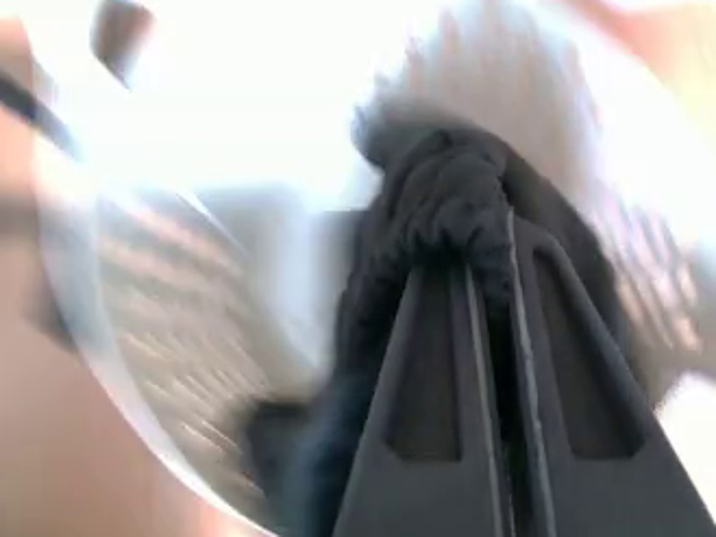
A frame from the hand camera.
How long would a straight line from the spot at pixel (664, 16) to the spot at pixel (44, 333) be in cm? Around 77.4 cm, point to point.
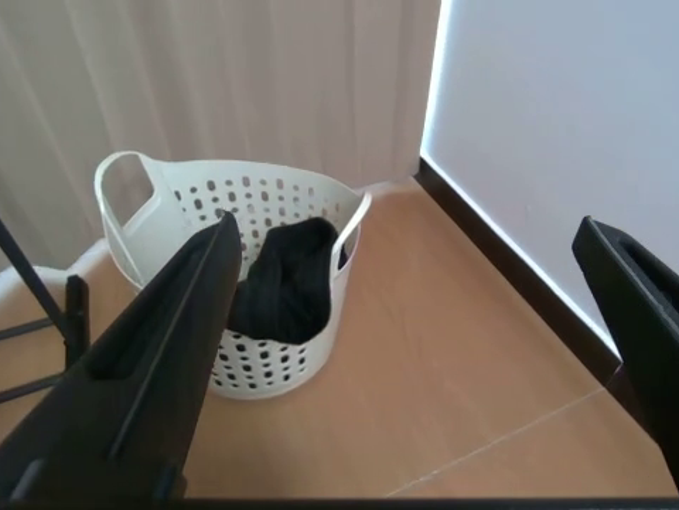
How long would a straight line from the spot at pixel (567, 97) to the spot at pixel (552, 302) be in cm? Around 43.4 cm, point to point.
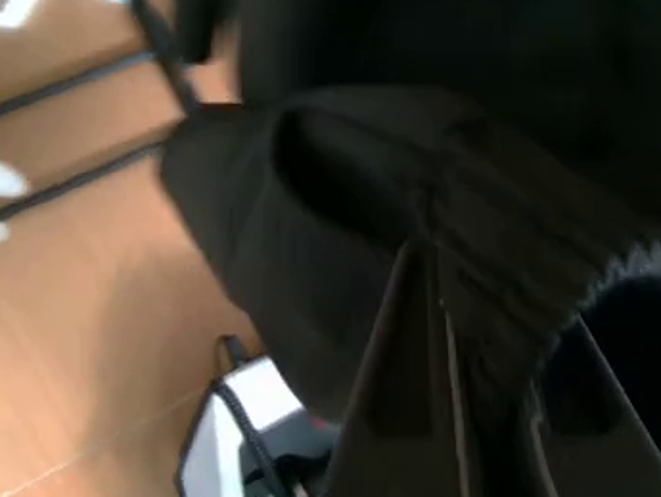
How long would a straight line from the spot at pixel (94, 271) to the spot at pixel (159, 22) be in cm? Around 46.3 cm, point to point.
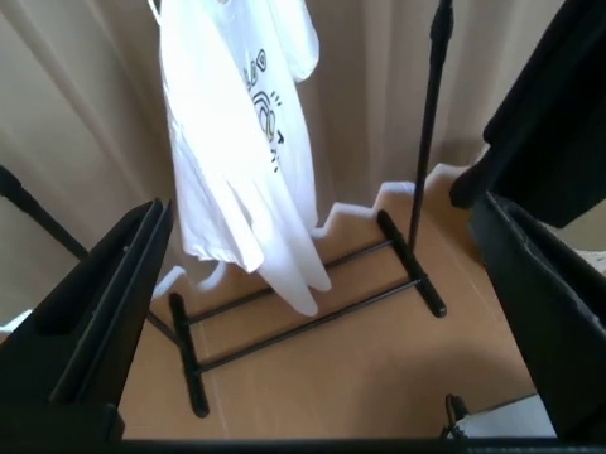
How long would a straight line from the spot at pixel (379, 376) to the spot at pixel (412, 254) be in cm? Around 37.9 cm, point to point.
